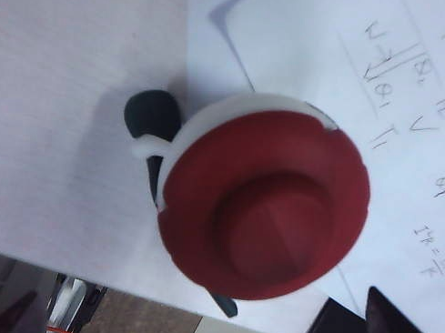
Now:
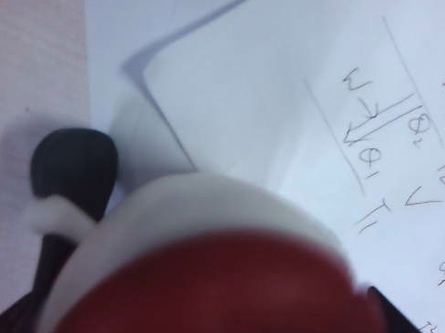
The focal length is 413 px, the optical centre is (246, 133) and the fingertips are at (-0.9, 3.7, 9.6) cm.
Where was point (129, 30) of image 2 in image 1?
out of view
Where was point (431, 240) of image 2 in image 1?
[430, 160]
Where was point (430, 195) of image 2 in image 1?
[430, 123]
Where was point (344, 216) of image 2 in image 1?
[362, 134]
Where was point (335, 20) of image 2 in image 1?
out of view
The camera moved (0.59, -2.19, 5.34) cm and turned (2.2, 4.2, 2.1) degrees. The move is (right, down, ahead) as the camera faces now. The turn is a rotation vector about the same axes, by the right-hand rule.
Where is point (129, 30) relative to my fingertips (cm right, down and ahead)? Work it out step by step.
Match in image 1: out of view, so can't triangulate
Estimated depth ≈ 11.2 cm
Right of the camera = (x - centre x) * depth / focal length = (129 - 246) * 11.2 / 413 = -3.2 cm
Down from the camera = (y - centre y) * depth / focal length = (30 - 133) * 11.2 / 413 = -2.8 cm
Offset = (right, down, depth) - fingertips = (-3.2, -2.8, 11.2) - (-0.9, 3.7, 9.6) = (-2.3, -6.5, 1.6) cm
Between the fingers? no
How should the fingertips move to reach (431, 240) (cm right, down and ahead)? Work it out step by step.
Match in image 1: (430, 160)
Lens distortion: small
Without the rotation = (430, 160) rotated by (-2.2, -4.2, -2.1) degrees = (396, 169)
Parallax in y = 169 - 240 = -71 px
Pixels from centre = 169 - 133 = 36 px
Depth = (focal length * move down - pixels from centre * move ahead) / parallax = (413 * (-2.19) - 36 * 5.34) / (-71) = (-904.47 - 192.24) / (-71) = -1096.71 / (-71) = 15.4 cm
Right of the camera = (x - centre x) * depth / focal length = (431 - 246) * 15.4 / 413 = 6.9 cm
Down from the camera = (y - centre y) * depth / focal length = (240 - 133) * 15.4 / 413 = 4.0 cm
Offset = (right, down, depth) - fingertips = (6.9, 4.0, 15.4) - (-0.9, 3.7, 9.6) = (7.8, 0.3, 5.8) cm
Between the fingers? no
